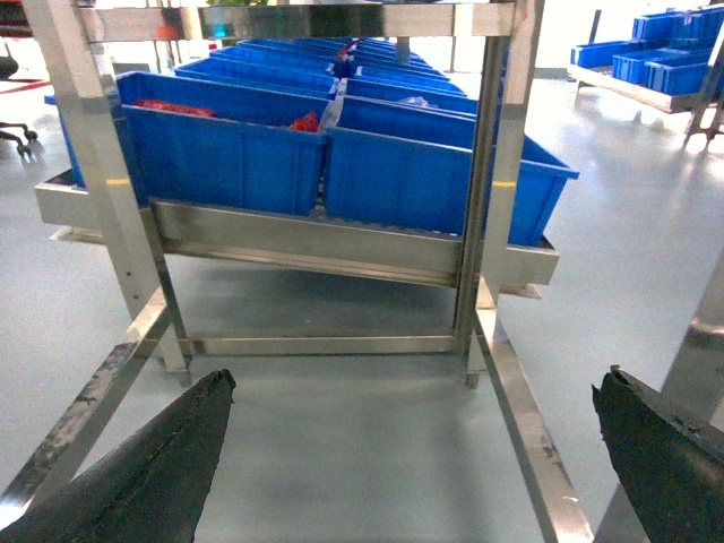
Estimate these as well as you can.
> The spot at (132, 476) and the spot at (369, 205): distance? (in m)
0.846 metres
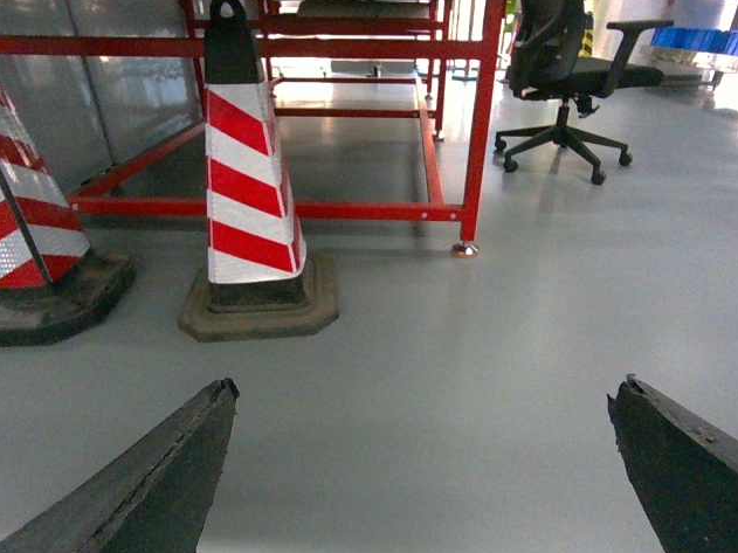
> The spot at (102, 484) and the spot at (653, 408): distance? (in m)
0.093 metres
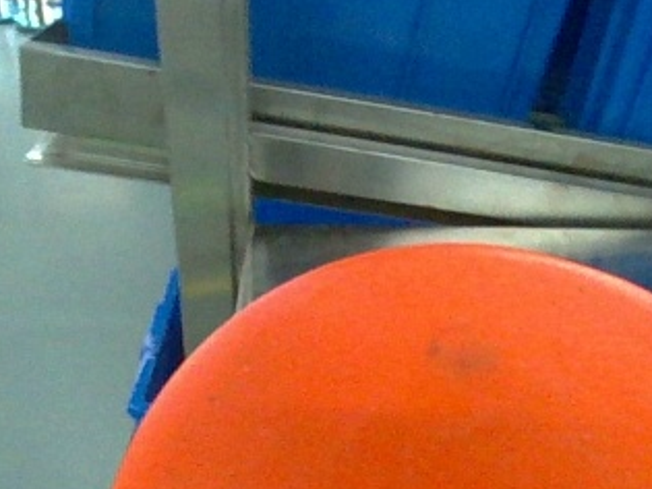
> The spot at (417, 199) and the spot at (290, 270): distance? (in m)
0.160 metres
